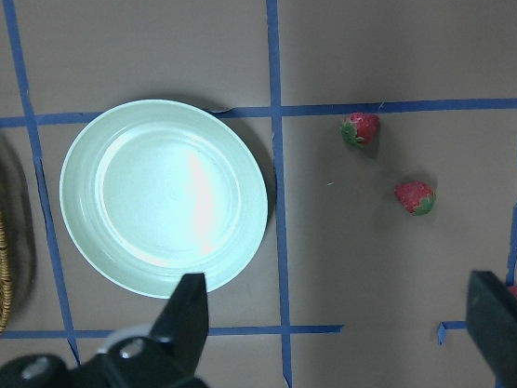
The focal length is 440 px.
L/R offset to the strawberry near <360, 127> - right by 0.032 m
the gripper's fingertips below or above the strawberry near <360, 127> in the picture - below
